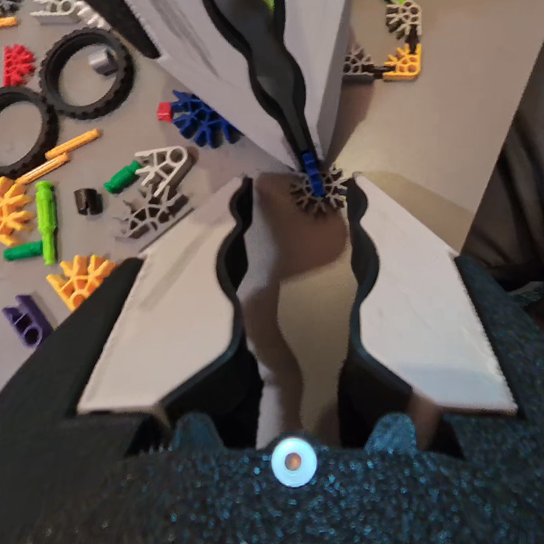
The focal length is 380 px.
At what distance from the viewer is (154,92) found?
0.556ft

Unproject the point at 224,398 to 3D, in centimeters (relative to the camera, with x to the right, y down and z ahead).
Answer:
(-0.8, 2.3, 7.7)

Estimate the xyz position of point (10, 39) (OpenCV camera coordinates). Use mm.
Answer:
(-131, -118, 188)

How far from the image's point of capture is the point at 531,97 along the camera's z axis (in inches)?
8.84

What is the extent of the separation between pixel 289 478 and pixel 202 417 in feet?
0.055

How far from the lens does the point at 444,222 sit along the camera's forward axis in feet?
0.457

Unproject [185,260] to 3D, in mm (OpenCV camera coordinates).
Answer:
(-20, -4, 95)

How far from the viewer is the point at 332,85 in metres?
0.119

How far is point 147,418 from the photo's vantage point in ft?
0.219

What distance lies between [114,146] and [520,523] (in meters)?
0.182

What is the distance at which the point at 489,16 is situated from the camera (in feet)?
0.453

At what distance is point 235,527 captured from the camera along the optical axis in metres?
0.051

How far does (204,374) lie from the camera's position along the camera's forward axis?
7.1cm

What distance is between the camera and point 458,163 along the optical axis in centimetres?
13.9
